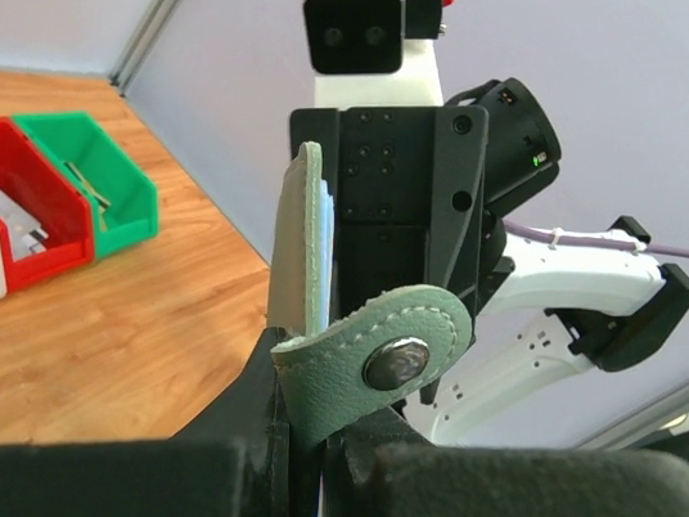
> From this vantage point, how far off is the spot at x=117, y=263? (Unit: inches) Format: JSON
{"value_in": 26.8}
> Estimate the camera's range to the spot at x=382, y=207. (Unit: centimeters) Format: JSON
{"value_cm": 24.3}
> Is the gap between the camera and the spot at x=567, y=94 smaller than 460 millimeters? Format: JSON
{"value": false}
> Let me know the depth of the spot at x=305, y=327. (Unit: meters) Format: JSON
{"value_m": 0.105}
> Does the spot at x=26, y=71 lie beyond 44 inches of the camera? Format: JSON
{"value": false}
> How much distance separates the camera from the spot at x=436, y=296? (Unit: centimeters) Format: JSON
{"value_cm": 7.7}
